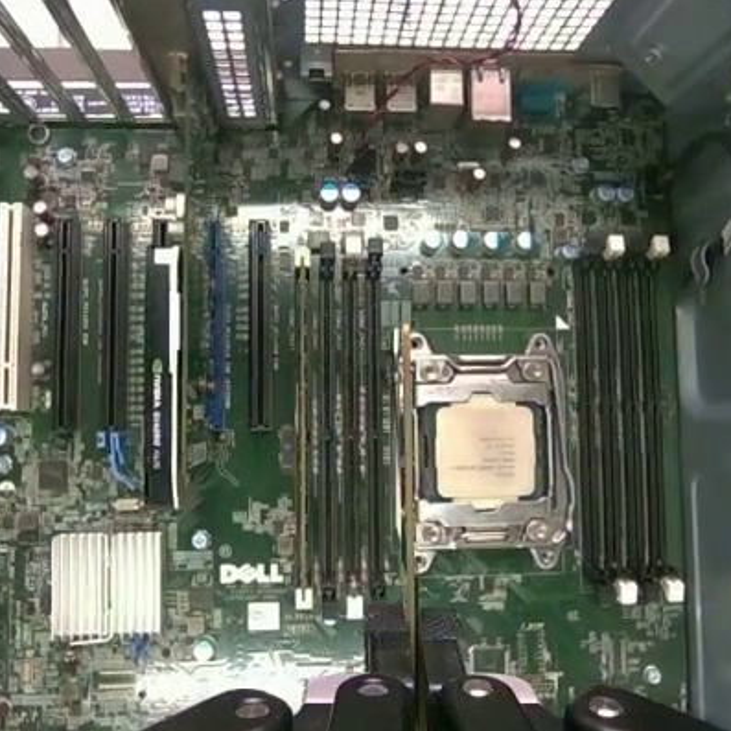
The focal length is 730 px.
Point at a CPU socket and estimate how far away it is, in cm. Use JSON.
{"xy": [492, 477], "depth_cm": 31.2}
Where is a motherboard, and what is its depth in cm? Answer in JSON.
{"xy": [444, 459], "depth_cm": 31.1}
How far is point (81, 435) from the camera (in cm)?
30.7
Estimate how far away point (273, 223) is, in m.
0.32
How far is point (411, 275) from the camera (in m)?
0.32
